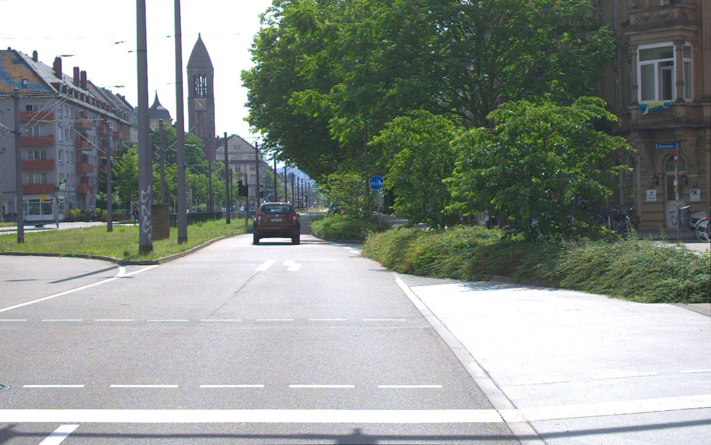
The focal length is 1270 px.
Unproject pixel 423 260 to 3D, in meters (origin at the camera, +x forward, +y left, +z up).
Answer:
(26.91, -1.49, -0.90)

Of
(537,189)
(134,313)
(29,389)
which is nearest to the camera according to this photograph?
(29,389)

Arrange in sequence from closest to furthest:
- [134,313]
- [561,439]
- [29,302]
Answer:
[561,439], [134,313], [29,302]

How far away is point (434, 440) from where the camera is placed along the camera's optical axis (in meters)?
8.00

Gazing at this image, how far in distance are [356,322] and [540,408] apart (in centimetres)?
682

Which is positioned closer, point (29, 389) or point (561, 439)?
point (561, 439)

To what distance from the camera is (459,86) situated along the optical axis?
181 ft

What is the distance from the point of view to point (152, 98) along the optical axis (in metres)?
34.4

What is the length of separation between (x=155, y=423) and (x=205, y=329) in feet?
20.7

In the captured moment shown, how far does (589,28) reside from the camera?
5998cm

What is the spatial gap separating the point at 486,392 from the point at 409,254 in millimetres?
19142

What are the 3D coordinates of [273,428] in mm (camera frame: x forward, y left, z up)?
(8444, 529, -1388)

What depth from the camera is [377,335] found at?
14170 millimetres

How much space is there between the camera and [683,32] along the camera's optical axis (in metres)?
49.8

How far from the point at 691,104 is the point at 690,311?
118 feet

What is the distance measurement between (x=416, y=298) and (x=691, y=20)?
110 ft

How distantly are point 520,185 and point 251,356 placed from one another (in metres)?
12.1

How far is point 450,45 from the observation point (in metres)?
53.9

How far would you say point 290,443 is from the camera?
8.00 metres

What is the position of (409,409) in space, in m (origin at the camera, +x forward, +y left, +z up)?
(9.27, -0.41, -1.39)

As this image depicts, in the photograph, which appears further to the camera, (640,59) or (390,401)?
(640,59)

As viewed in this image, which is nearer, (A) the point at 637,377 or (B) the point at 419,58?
(A) the point at 637,377

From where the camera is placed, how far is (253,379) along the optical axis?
10652 mm
